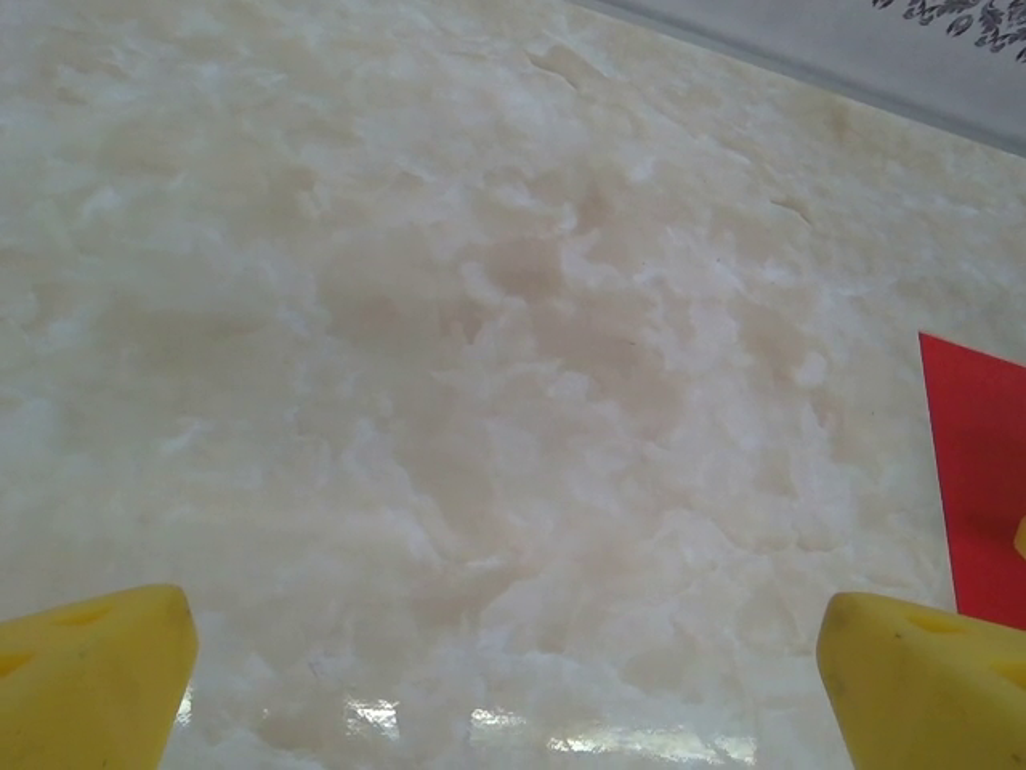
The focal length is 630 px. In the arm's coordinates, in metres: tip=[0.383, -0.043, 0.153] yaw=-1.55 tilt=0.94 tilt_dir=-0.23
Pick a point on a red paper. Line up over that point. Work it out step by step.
Red paper: pixel (973, 389)
Going straight down, the gripper lands at: (371, 654)
Offset right in the picture ≈ 0.314 m
Offset up in the picture ≈ 0.142 m
Picture right, in the arm's axes = (cos(yaw), sin(yaw)) = (cos(-1.55), sin(-1.55)) = (0.021, -1.000)
Picture up, in the arm's axes = (-sin(yaw), cos(yaw)) = (1.000, 0.021)
Move = offset right × picture right + offset up × picture up = 0.314 × (0.021, -1.000) + 0.142 × (1.000, 0.021) = (0.149, -0.311) m
New position = tip + move = (0.383, -0.043) + (0.149, -0.311) = (0.532, -0.354) m
Length of the move = √(0.149² + (-0.311)²) = 0.345 m
Lined up before the move (within 0.02 m)? 0.345 ≥ 0.02, so no
